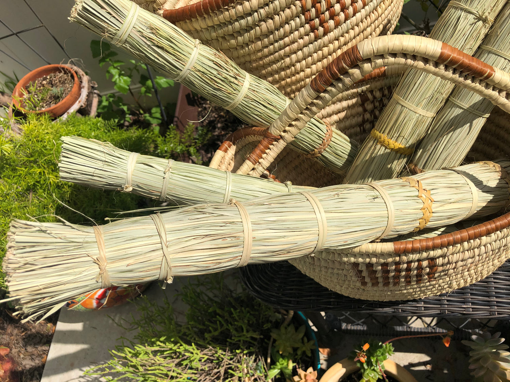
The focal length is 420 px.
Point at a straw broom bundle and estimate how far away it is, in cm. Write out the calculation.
Location: (156, 175)
Edges: (61, 159), (311, 187)
Apparent size = sqrt((311 - 61)^2 + (187 - 159)^2) = 252 px
True size: about 30.7 cm
Distance = focal length * true size / apparent size = 420 * 30.7 / 252 = 51.2 cm
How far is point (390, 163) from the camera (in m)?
0.581
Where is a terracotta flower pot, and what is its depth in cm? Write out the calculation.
Location: (39, 75)
Edges: (12, 92), (80, 89)
Apparent size = sqrt((80 - 12)^2 + (92 - 89)^2) = 68 px
True size: about 14.3 cm
Distance = focal length * true size / apparent size = 420 * 14.3 / 68 = 88.3 cm
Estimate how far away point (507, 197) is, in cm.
51.0
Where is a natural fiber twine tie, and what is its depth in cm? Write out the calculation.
Location: (165, 248)
Edges: (158, 213), (168, 283)
Apparent size = sqrt((168 - 158)^2 + (283 - 213)^2) = 71 px
True size: about 7.2 cm
Distance = focal length * true size / apparent size = 420 * 7.2 / 71 = 42.6 cm
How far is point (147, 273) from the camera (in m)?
0.417
